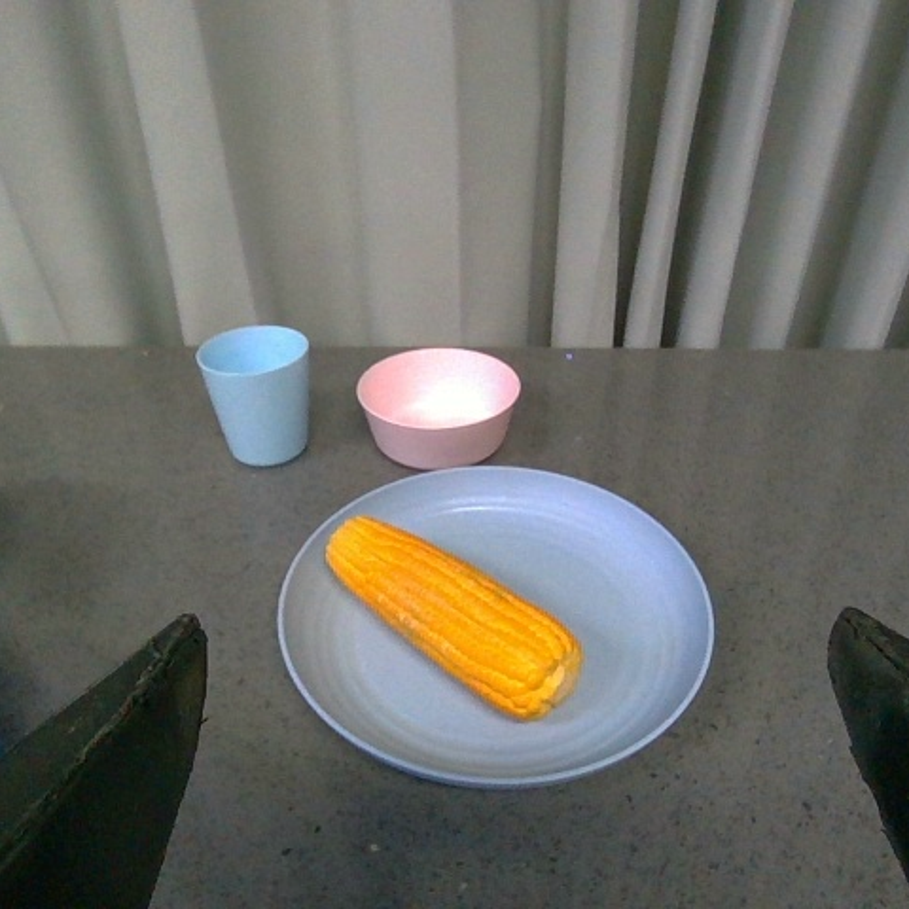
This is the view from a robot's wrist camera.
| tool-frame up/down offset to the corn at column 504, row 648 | Down 180 mm. |
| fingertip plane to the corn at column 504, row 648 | 184 mm. |
